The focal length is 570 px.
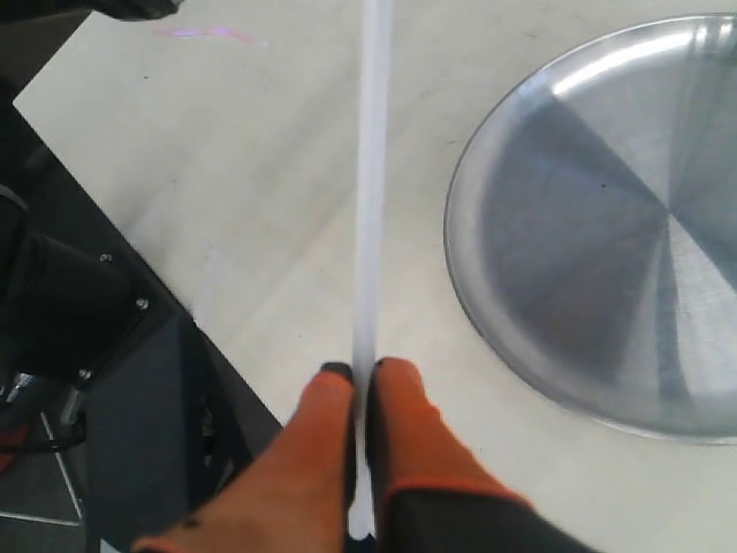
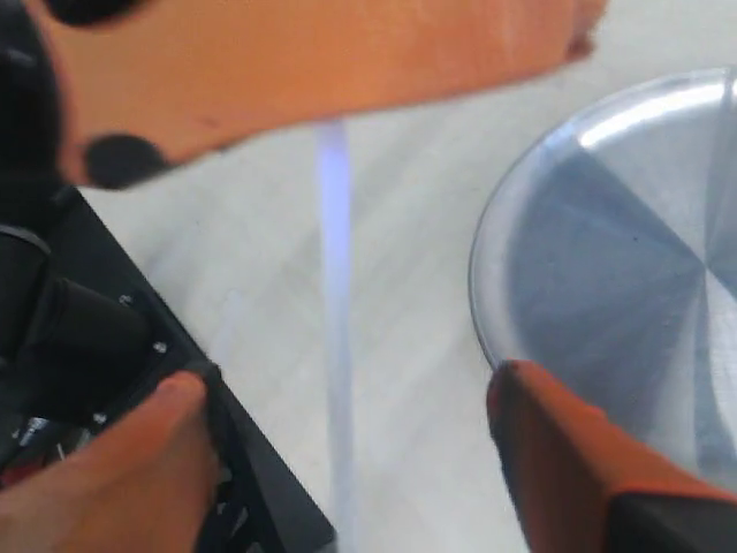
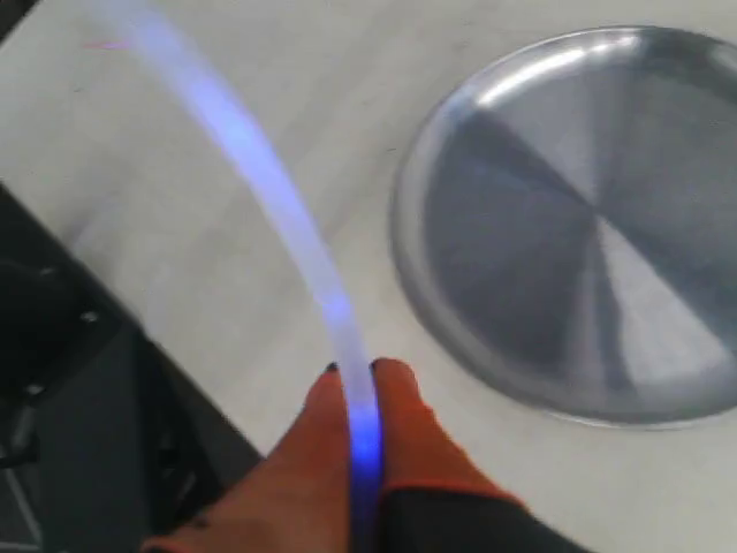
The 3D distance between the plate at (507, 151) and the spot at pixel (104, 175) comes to 39 centimeters.
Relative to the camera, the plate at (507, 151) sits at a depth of 39 centimeters.
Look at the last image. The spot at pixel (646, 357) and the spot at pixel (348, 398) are 26 centimeters apart.
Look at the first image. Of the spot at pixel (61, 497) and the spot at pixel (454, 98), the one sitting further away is the spot at pixel (61, 497).
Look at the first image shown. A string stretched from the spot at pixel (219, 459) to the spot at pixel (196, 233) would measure 19 centimeters.
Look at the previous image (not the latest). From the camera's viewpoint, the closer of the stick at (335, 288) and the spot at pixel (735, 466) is the spot at pixel (735, 466).
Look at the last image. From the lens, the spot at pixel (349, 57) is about 49 centimeters away.
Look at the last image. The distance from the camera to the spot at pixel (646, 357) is 31 centimeters.
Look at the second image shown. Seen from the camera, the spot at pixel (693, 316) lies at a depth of 31 centimeters.
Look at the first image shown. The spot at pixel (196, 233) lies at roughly 50 centimeters from the camera.
